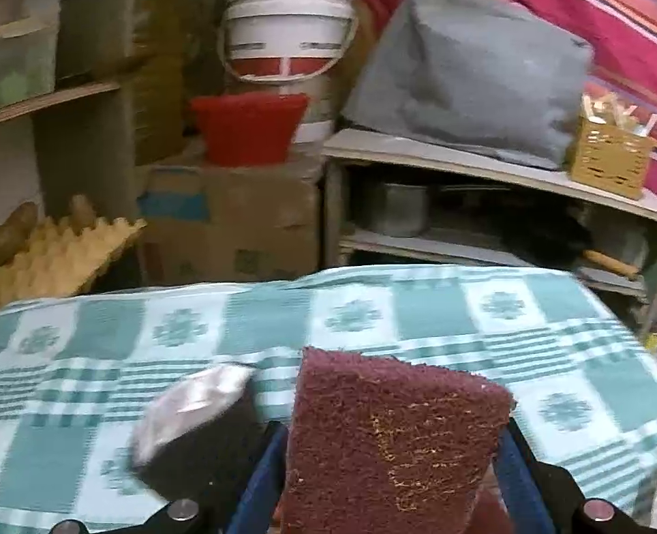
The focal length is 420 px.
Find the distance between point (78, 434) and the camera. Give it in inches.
It's roughly 9.9 inches from the lens.
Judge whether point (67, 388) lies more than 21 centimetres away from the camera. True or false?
True
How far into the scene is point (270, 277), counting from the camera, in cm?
Roughly 73.9 centimetres from the viewpoint.
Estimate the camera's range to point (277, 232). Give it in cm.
Its depth is about 69.8 centimetres.
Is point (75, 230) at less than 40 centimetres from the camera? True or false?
False
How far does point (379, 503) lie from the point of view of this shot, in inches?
Roughly 3.8 inches.
